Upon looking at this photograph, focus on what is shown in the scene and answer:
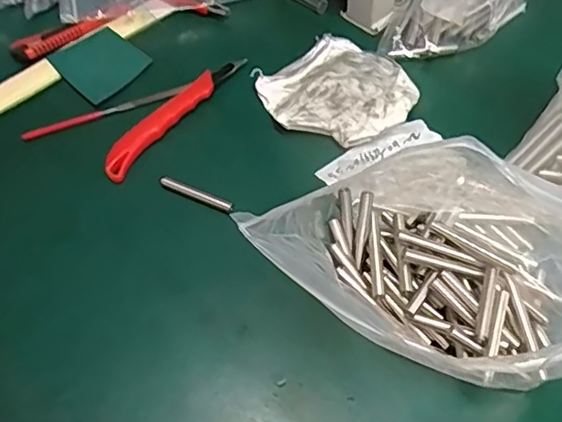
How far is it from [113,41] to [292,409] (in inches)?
14.63

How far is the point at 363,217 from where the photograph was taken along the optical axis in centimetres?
36.5

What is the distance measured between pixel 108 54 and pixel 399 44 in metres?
0.26

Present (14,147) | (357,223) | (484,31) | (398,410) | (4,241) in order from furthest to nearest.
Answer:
1. (484,31)
2. (14,147)
3. (4,241)
4. (357,223)
5. (398,410)

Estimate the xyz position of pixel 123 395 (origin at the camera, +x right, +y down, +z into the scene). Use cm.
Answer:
(-9.5, 11.1, 34.5)

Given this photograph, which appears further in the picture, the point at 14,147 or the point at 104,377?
the point at 14,147

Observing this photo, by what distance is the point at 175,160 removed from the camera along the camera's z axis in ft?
1.48

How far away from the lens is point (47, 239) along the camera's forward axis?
1.317 ft

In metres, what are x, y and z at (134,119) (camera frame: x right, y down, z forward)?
(-0.117, -0.073, 0.466)

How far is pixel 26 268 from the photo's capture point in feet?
1.29

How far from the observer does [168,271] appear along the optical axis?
0.39 meters

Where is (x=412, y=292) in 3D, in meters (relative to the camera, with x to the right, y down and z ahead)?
(0.078, 0.049, 0.347)

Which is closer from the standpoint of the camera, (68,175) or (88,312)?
(88,312)

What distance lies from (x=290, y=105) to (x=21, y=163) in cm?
21.1

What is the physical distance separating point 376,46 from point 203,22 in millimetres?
164

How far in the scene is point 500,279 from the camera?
1.133 ft

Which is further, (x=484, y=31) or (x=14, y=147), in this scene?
(x=484, y=31)

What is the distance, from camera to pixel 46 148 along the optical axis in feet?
1.49

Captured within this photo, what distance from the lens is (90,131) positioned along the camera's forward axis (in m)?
0.46

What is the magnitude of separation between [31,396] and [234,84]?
0.28m

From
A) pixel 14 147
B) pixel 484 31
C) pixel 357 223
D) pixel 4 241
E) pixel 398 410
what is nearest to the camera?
pixel 398 410

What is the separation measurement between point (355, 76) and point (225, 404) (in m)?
0.28

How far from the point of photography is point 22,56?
517 millimetres
